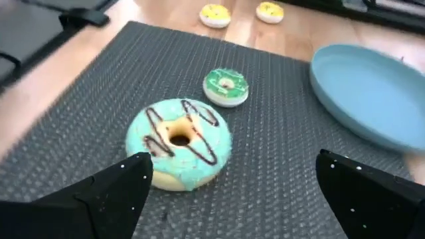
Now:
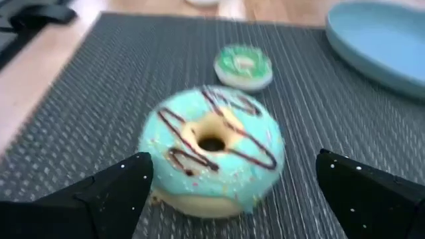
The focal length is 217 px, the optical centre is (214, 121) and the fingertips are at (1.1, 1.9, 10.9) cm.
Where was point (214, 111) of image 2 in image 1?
[186, 117]
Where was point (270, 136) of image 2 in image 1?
[220, 142]
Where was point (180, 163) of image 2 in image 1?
[150, 147]
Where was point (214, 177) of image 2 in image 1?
[168, 160]
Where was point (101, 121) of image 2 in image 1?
[108, 108]
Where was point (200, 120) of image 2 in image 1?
[173, 121]
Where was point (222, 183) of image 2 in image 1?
[172, 165]
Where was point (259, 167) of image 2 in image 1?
[202, 161]
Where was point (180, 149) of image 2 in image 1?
[152, 137]
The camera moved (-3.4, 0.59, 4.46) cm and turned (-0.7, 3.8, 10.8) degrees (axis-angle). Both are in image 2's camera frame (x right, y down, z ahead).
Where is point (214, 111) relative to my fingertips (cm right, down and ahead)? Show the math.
Same point in image 1: (186, 117)
Lens distortion: small
Corrected for the turn = (186, 117) rotated by (0.7, -3.8, -10.8) degrees = (171, 121)
Shift in x = 171 − 214 = -43 px
Pixels from centre = 171 − 214 = -43 px
Depth = (focal length × move right − pixels from centre × move ahead) / shift = (217 × (-3.4) − (-43) × 4.46) / (-43) = (-737.8 − (-191.78)) / (-43) = -546.02 / (-43) = 12.7 cm
Right of the camera = (x − centre x) × depth / focal length = (214 − 214) × 12.7 / 217 = 0.0 cm
Down from the camera = (y − centre y) × depth / focal length = (111 − 121) × 12.7 / 217 = -0.6 cm
From the fingertips = (right, down, depth) − fingertips = (0.0, -0.6, 12.7) − (1.1, 1.9, 10.9) = (-1.1, -2.5, 1.8) cm
Between the fingers? no
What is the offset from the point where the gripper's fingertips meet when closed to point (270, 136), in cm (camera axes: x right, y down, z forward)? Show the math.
Same point in image 1: (220, 142)
Lens distortion: small
Corrected for the turn = (220, 142) rotated by (0.7, -3.8, -10.8) degrees = (209, 139)
Shift in x = 209 − 270 = -61 px
Pixels from centre = 209 − 214 = -5 px
Depth = (focal length × move right − pixels from centre × move ahead) / shift = (217 × (-3.4) − (-5) × 4.46) / (-61) = (-737.8 − (-22.3)) / (-61) = -715.5 / (-61) = 11.7 cm
Right of the camera = (x − centre x) × depth / focal length = (270 − 214) × 11.7 / 217 = 3.0 cm
Down from the camera = (y − centre y) × depth / focal length = (136 − 121) × 11.7 / 217 = 0.8 cm
From the fingertips = (right, down, depth) − fingertips = (3.0, 0.8, 11.7) − (1.1, 1.9, 10.9) = (1.9, -1.1, 0.8) cm
Between the fingers? maybe
